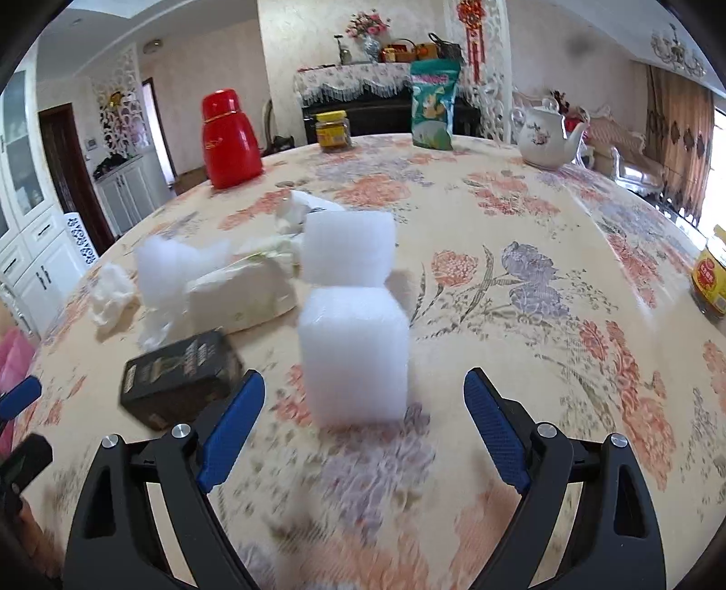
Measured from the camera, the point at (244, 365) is 18.3 cm away.
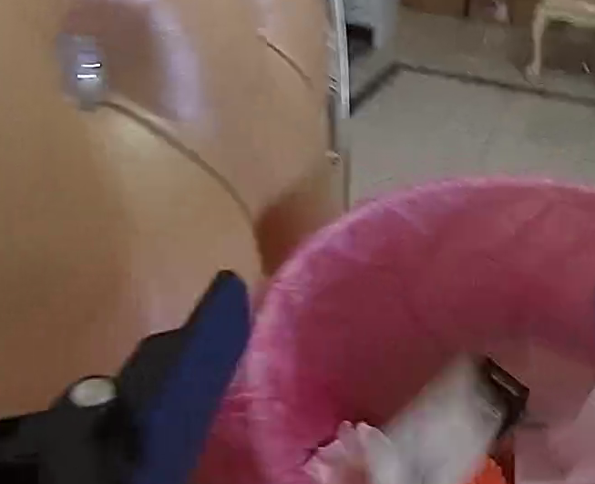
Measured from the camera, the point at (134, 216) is 16.6 cm away.
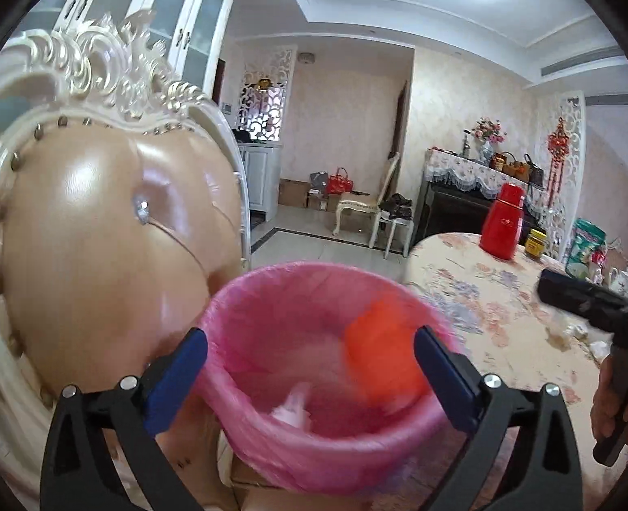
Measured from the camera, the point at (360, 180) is 392.7 cm away.
